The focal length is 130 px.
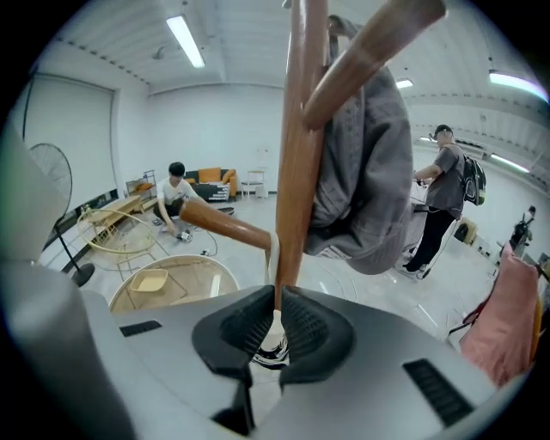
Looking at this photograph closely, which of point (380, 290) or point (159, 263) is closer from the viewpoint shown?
point (159, 263)

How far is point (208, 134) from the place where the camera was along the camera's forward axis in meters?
3.001

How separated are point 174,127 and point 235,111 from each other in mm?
1806

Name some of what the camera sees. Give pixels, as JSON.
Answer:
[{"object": "peg", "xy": [378, 52]}, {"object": "coat rack pole", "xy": [296, 155]}, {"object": "thin white strap", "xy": [272, 250]}]

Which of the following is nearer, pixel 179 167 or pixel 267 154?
pixel 179 167

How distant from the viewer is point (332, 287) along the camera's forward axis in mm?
1295

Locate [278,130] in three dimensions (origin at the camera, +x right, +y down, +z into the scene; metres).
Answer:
(0.044, -2.699, 3.391)

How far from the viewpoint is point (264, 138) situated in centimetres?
342.1

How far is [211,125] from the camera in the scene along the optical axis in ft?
9.535

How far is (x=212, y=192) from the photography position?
119.82 inches

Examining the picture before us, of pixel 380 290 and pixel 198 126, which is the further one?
pixel 198 126

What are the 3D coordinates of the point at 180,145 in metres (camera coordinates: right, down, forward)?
(-2.728, -2.151, 2.888)

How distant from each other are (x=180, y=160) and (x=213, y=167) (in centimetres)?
103.2

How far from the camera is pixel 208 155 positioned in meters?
3.269

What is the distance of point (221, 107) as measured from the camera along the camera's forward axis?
274.9 cm

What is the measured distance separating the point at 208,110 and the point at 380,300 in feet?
17.059

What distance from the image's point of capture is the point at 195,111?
2586 mm

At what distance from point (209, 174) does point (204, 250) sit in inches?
107.19
